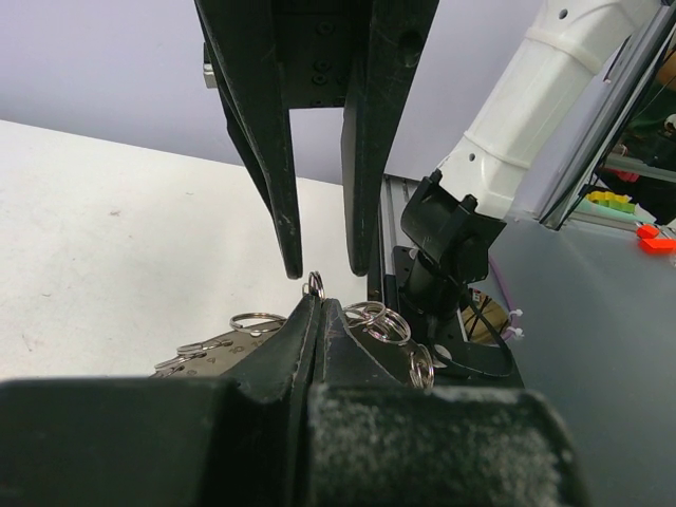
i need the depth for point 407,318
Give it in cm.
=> 44.6
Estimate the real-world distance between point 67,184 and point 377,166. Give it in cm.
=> 54.0
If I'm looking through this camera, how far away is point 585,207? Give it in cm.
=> 77.5
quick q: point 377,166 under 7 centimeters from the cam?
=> nope
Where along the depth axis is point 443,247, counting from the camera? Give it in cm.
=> 37.7
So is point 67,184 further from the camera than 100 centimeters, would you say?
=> nope
